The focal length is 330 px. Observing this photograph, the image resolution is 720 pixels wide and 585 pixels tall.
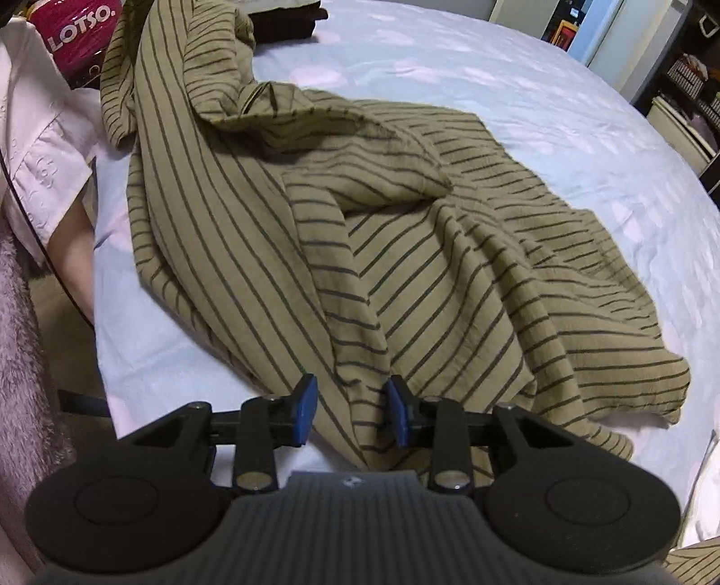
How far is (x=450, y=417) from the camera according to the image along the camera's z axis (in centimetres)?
8.8

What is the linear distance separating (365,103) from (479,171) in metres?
0.141

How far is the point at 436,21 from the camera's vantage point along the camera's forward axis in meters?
0.646

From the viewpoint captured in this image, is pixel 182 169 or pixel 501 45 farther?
pixel 501 45

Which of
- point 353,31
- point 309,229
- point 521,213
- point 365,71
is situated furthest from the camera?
point 353,31

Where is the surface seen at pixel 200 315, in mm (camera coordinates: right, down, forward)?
(-94, 8, 188)

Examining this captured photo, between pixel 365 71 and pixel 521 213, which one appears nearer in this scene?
pixel 521 213

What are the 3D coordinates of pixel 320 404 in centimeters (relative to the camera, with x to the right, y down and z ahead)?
(-1.7, 4.7, 15.0)

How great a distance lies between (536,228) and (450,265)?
5.39 inches

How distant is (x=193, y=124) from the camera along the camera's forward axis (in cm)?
19.4

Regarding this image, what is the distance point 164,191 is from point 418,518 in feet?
0.708

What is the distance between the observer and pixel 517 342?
0.168 m

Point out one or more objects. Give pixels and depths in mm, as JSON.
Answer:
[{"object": "striped shirt", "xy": [404, 234], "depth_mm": 202}]

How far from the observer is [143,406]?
0.552 feet

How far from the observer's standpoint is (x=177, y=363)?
183 mm

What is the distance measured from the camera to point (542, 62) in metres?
0.700

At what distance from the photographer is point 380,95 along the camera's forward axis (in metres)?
0.350

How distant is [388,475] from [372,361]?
92 mm
